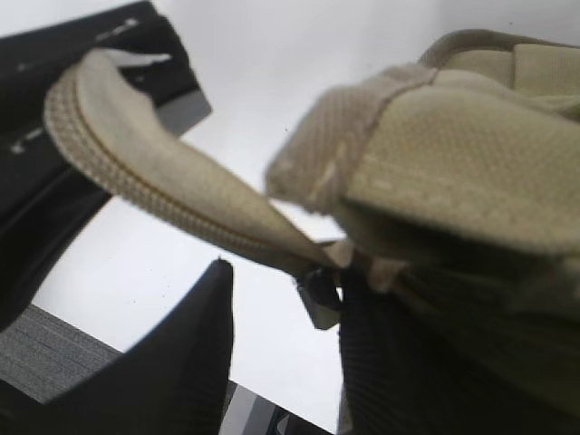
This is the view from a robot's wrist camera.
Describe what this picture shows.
Dark gripper fingers are at the zipper of a tan fabric item lying on a white surface, with a strip of the zipper edge stretching to the upper left and dark objects along the left side.

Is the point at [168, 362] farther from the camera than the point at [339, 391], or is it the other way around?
point at [339, 391]

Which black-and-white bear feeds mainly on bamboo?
The giant panda

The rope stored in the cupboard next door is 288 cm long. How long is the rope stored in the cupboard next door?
The rope is 288 cm long.

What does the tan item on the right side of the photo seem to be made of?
It seems to be made of woven fabric.

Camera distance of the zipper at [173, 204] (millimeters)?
80

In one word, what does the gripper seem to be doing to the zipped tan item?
Unzipping

